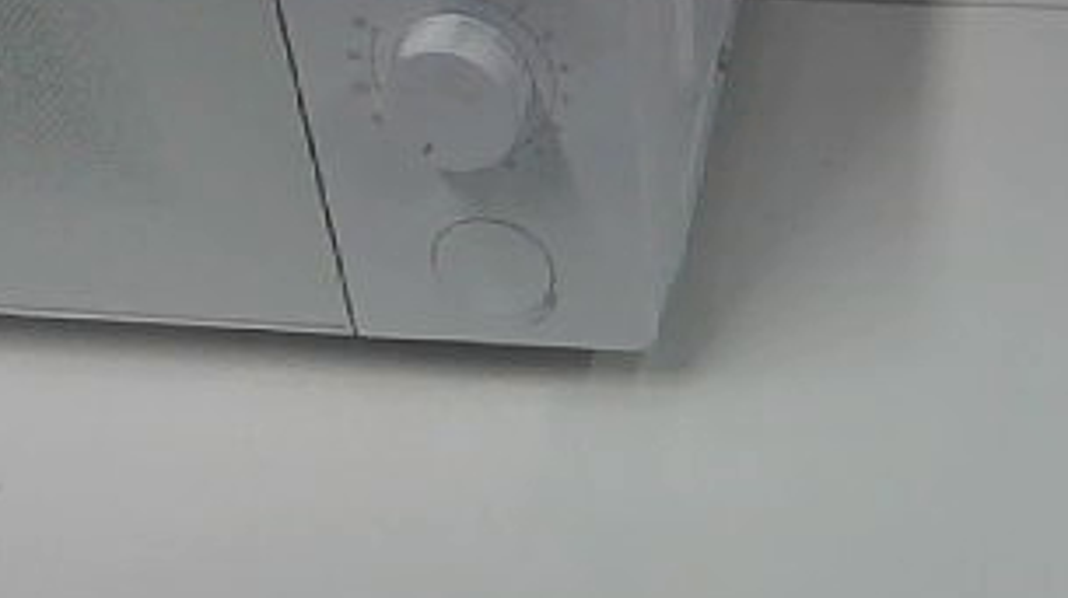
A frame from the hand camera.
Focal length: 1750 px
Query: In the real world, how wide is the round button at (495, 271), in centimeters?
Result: 3.5 cm or so.
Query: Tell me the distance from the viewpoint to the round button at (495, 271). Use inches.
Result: It's roughly 19.9 in from the lens.
